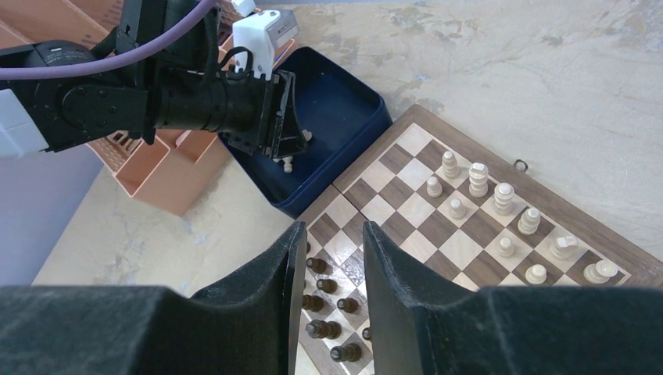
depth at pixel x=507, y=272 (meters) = 0.310
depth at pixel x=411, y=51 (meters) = 0.482
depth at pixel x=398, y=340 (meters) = 0.065
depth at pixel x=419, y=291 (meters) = 0.073
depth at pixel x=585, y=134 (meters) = 0.354
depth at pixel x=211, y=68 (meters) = 0.310
